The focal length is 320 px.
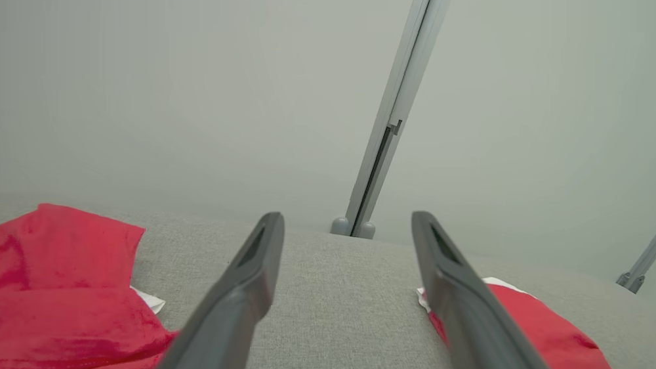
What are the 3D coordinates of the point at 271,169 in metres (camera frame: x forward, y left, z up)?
(0.713, 0.122, 0.033)

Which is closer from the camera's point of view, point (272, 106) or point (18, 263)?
point (18, 263)

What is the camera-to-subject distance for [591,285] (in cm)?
51.6

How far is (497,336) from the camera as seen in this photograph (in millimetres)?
59

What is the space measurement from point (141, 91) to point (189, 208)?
24.8cm

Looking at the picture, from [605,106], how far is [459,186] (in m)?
0.415

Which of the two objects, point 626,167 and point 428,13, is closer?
point 428,13

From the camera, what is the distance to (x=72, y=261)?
0.220 m

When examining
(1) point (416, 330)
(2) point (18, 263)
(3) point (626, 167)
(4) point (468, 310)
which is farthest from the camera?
(3) point (626, 167)

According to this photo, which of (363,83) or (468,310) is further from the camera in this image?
(363,83)

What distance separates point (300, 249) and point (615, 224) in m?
1.036

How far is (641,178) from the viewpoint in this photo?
0.834 metres

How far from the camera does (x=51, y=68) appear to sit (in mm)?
589

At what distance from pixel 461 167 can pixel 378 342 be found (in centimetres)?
59.8

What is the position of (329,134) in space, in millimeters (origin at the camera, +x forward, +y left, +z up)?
(700, -4, 108)

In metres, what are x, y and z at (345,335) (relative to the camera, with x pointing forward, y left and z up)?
(0.267, -0.014, -0.128)

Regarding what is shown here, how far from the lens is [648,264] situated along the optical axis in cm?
92.9

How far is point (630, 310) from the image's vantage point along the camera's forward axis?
0.457 meters

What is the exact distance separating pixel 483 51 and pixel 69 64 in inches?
30.95

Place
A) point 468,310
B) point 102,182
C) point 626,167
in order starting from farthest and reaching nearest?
1. point 626,167
2. point 102,182
3. point 468,310

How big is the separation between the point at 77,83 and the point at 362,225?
2.077ft

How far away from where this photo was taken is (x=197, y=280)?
291mm

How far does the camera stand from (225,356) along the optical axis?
63 mm
